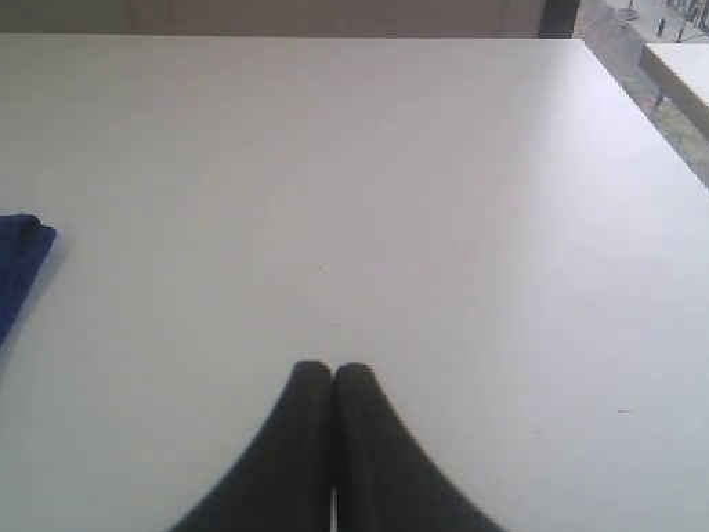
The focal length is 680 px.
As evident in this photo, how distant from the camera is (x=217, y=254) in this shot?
0.40 meters

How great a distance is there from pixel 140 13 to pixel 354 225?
26.52 inches

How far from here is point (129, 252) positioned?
0.40 meters

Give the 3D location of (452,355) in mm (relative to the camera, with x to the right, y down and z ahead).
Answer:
(49, 45, 345)

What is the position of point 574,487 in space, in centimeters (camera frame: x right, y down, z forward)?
(9.0, 9.0, 28.9)

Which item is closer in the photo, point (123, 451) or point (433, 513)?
point (433, 513)

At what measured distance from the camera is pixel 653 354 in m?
0.35

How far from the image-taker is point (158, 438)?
0.985 ft

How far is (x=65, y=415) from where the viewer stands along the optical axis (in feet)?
1.01

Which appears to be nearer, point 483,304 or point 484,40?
point 483,304

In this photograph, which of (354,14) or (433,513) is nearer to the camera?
(433,513)

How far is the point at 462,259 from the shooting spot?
40.8 centimetres

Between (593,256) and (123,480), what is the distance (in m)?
0.29

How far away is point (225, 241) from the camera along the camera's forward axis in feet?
1.36

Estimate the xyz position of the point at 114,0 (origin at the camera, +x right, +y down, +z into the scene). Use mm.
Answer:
(-338, -373, 935)

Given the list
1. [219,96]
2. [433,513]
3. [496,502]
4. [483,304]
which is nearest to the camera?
[433,513]

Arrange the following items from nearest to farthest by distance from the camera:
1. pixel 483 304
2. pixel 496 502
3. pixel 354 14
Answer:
pixel 496 502, pixel 483 304, pixel 354 14

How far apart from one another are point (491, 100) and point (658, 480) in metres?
0.37

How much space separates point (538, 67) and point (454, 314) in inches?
14.56

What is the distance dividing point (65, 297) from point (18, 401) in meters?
0.07

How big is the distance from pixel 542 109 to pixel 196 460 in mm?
416

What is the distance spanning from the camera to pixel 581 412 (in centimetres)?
32.0

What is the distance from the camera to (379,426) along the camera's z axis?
0.09 metres
